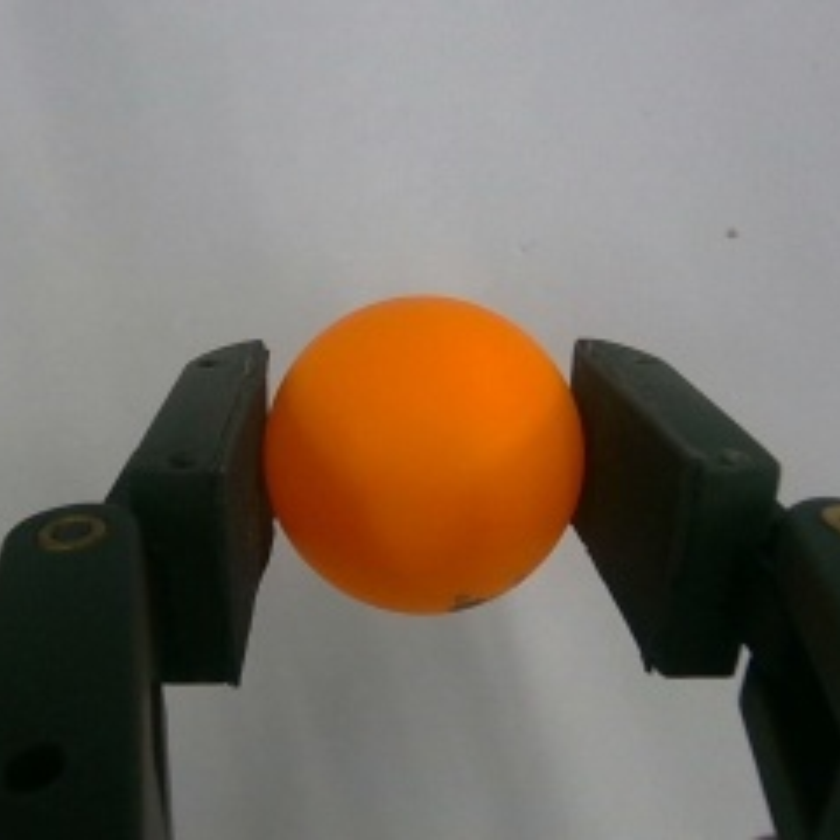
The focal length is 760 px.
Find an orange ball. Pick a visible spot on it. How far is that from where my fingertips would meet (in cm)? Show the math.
Where the fingertips would meet: pixel (426, 463), depth ≈ 11.2 cm
Orange ball: pixel (421, 428), depth ≈ 9.0 cm
Ahead = object depth − fingertip depth = 9.0 − 11.2 = -2.2 cm
Right of the fingertips ≈ -0.2 cm
Down from the fingertips ≈ -0.5 cm
Total distance = √(ahead² + right² + down²) = √((-2.2)² + (-0.2)² + (-0.5)²) = 2.3 cm
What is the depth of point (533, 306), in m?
0.18
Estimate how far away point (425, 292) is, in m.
0.18
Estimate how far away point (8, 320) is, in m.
0.18
